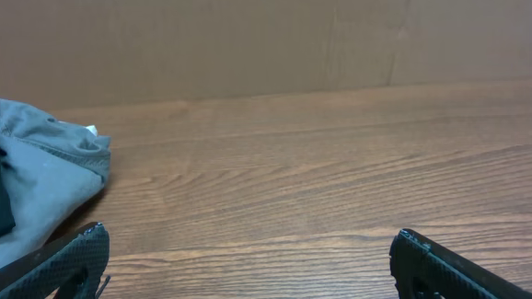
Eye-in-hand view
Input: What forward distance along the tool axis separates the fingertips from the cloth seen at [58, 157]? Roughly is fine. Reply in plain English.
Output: 8 in along the approach axis.
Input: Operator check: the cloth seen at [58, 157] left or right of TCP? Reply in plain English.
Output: I'd say left.
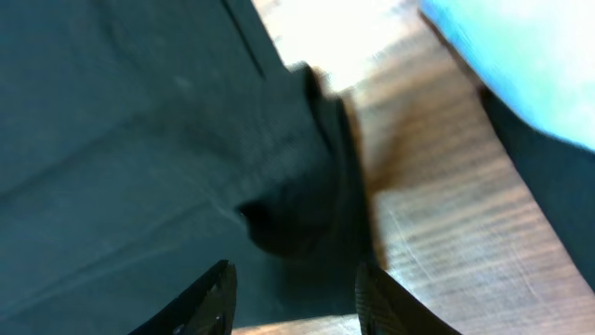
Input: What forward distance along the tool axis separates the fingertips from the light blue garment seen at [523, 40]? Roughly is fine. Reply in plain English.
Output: 1 in along the approach axis.
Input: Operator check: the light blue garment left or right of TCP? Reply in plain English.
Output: I'd say right.
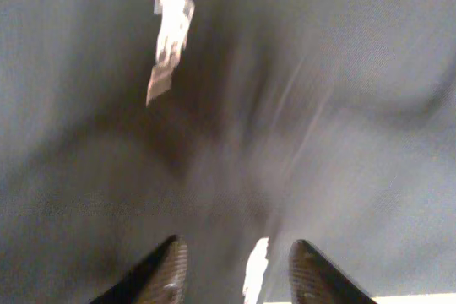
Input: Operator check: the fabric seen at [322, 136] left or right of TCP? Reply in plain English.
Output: I'd say right.
